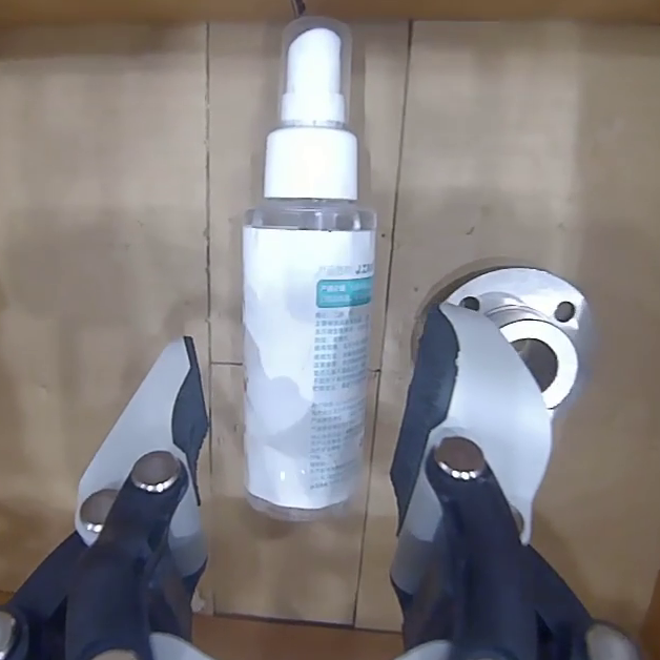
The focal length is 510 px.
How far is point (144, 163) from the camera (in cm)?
16.5
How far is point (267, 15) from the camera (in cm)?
14.7
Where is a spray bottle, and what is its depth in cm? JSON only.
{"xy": [310, 242], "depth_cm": 13.1}
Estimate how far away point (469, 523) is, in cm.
7.0
